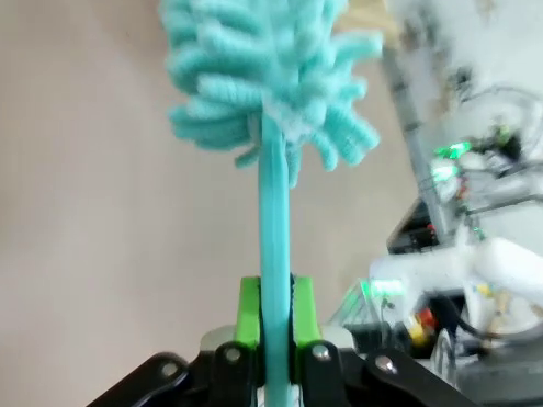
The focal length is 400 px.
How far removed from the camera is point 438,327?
1174 mm

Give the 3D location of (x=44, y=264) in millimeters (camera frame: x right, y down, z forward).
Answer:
(-173, 48, 269)

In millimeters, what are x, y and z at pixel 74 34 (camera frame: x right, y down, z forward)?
(-186, -159, 320)

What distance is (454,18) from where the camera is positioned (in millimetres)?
3000

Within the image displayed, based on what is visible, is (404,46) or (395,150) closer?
(395,150)

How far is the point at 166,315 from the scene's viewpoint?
0.353 meters

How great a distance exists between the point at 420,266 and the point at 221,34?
3.225 feet

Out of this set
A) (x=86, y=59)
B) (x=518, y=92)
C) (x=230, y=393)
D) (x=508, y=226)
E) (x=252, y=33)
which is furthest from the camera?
(x=508, y=226)

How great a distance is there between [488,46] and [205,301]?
355.1cm

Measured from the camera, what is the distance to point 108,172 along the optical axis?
332mm

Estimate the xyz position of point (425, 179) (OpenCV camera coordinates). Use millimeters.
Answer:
(825, -127, 2029)

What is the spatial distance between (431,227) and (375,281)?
126.0cm

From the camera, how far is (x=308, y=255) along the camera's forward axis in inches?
22.28

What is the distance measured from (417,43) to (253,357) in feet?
7.958

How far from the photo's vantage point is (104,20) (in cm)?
35.1

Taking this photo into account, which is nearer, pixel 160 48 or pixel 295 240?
pixel 160 48

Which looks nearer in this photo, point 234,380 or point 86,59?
point 234,380

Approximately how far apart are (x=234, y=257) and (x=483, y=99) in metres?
3.424

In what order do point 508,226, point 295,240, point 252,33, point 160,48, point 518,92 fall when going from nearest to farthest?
point 252,33 < point 160,48 < point 295,240 < point 518,92 < point 508,226

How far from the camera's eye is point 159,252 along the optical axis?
0.362 m

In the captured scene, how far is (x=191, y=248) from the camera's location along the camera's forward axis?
15.57 inches

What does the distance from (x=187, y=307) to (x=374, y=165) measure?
0.597m

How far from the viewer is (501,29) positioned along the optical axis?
111.99 inches
